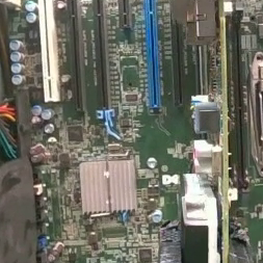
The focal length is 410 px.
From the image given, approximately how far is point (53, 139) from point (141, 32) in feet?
0.369

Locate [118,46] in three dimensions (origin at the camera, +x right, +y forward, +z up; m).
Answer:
(-0.010, 0.334, 0.069)

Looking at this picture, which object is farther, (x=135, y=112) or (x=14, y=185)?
(x=135, y=112)

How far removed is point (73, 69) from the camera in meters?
0.336

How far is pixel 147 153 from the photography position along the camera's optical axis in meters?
0.340

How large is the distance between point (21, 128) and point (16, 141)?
0.034 feet

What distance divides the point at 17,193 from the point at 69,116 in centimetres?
7.7

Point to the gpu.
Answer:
[207,206]

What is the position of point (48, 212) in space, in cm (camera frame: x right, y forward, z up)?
(-6.8, 35.2, -6.7)

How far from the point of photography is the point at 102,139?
0.342 m

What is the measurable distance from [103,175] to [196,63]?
11.8 cm

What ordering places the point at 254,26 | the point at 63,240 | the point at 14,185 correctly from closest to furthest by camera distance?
the point at 14,185 < the point at 254,26 < the point at 63,240

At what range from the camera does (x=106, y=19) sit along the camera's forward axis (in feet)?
1.085

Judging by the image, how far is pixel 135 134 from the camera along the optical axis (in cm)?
34.0

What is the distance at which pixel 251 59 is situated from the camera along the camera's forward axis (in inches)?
12.73

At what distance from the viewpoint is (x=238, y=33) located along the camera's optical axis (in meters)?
0.320

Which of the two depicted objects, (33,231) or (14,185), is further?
(33,231)

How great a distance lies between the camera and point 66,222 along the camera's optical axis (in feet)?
1.155
